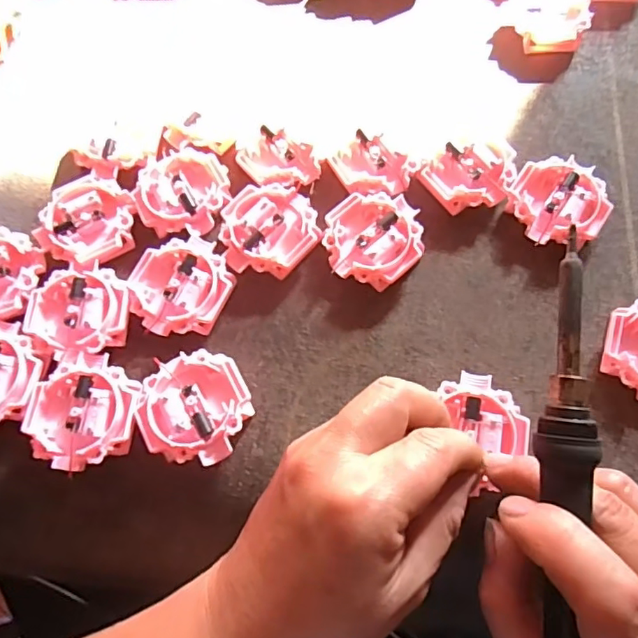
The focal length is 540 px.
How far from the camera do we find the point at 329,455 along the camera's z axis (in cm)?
20.3

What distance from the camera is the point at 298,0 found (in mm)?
370

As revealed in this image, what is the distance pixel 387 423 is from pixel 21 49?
0.37 meters

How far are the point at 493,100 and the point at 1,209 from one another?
30.7 centimetres

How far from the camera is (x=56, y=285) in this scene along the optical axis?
0.30m

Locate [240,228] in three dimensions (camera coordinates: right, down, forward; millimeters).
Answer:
(-42, -50, 296)

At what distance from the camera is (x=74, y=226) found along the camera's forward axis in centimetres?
30.9

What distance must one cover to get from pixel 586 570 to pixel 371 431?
0.09 metres

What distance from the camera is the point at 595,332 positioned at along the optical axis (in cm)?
27.5

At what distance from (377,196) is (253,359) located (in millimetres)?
112

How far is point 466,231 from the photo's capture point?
29.9 cm

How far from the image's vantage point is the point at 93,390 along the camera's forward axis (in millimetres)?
274

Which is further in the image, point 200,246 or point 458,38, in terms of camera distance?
point 458,38

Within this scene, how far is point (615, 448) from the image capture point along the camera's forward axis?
255 mm

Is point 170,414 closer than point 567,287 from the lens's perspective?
No

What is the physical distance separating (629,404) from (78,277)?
0.964 feet

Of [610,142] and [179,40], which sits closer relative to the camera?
[610,142]

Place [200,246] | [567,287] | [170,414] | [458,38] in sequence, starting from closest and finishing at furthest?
[567,287] < [170,414] < [200,246] < [458,38]

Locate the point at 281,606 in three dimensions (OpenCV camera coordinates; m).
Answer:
(-0.012, 0.100, 0.193)

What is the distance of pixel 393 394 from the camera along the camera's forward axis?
218mm

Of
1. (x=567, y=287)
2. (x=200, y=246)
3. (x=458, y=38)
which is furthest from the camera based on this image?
(x=458, y=38)

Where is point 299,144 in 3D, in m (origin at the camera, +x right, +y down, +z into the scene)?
(-0.011, -0.102, 0.310)

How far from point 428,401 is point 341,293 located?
89 mm
